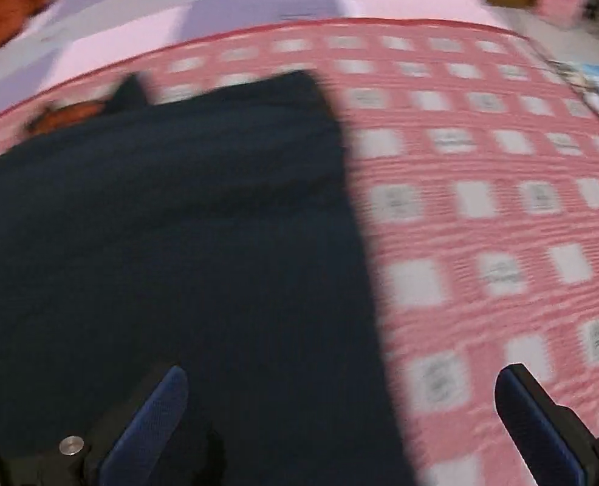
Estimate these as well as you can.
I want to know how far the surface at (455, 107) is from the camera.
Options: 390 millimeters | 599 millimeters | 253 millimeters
390 millimeters
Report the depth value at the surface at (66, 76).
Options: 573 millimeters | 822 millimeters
573 millimeters
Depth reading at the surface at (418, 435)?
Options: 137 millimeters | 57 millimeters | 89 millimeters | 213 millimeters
213 millimeters
